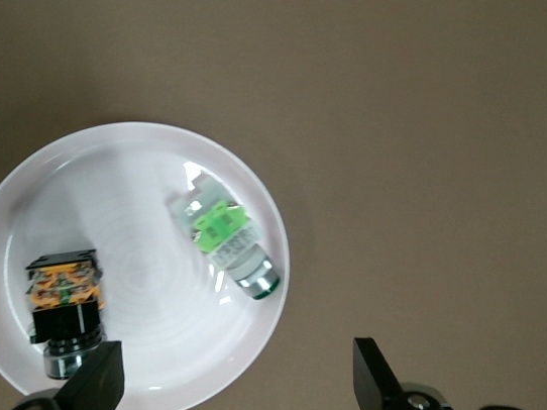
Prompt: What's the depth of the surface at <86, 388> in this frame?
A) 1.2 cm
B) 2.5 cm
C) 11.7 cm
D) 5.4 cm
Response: C

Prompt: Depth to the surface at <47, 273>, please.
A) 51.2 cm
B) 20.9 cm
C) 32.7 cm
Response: B

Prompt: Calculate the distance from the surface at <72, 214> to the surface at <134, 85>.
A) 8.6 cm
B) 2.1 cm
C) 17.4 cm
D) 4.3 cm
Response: A

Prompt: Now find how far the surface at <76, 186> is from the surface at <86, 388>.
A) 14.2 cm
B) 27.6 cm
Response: A

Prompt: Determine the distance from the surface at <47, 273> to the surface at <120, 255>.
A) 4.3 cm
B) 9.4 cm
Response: A

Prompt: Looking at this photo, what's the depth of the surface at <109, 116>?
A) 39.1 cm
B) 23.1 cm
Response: B

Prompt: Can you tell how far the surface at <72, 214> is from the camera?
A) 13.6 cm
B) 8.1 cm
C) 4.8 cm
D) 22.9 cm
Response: D

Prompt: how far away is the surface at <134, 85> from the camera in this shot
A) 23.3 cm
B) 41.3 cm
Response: A

